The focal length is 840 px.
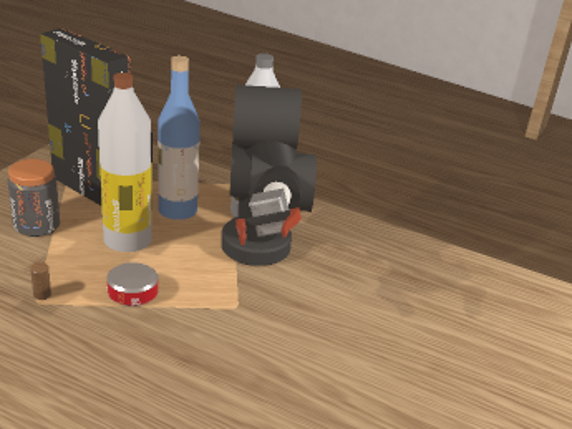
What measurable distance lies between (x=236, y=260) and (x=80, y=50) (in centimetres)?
45.8

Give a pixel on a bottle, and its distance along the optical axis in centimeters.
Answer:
(125, 169), 141.7 centimeters

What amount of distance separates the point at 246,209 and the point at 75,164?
0.385m

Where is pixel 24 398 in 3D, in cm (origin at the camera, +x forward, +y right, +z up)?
(116.0, -37.4, -26.0)

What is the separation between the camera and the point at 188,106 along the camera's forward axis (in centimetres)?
151.8

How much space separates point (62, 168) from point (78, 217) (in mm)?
138

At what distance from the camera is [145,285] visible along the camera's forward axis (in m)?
1.360

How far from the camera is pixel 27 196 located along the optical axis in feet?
4.816

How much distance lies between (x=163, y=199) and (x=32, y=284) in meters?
0.338

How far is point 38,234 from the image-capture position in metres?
1.511

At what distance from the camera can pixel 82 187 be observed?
164.8 centimetres

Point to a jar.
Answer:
(33,197)

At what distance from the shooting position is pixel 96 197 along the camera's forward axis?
1.627 metres

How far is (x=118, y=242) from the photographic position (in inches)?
58.72

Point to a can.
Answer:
(131,284)

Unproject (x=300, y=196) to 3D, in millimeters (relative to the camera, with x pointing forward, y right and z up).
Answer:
(1401, 23, 29)

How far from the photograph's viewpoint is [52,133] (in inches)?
64.85
